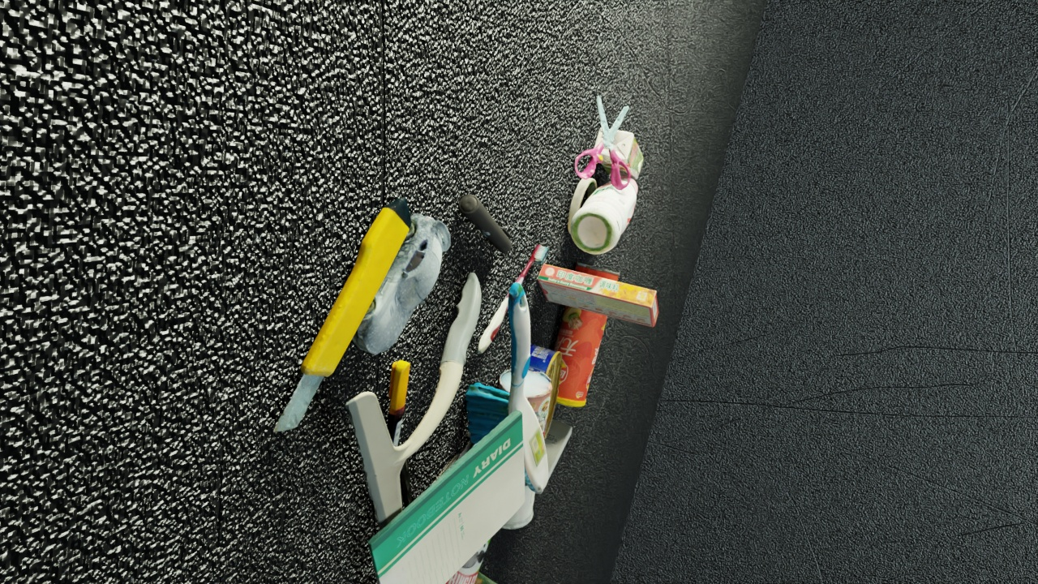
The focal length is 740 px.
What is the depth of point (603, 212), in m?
1.025
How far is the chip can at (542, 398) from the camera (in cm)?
98.7
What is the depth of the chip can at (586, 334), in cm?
115.3
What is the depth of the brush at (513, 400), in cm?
82.6
